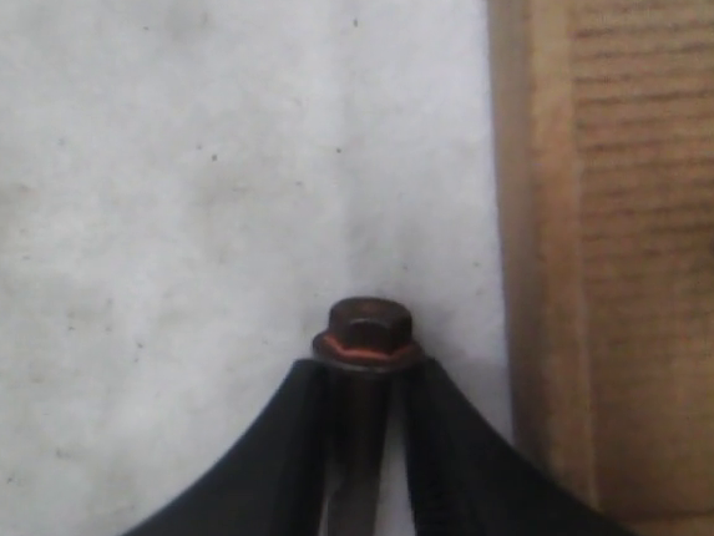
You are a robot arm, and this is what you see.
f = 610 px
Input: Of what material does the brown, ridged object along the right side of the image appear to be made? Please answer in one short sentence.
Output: It appears to be made of corrugated cardboard.
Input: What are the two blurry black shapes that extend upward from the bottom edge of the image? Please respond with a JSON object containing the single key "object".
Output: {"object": "gripper fingers"}
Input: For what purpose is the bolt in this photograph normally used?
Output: Fastening parts together
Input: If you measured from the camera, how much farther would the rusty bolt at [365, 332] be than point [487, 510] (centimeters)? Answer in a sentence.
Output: Measured from the camera, the rusty bolt at [365, 332] sits behind point [487, 510] by 3.7 cm.
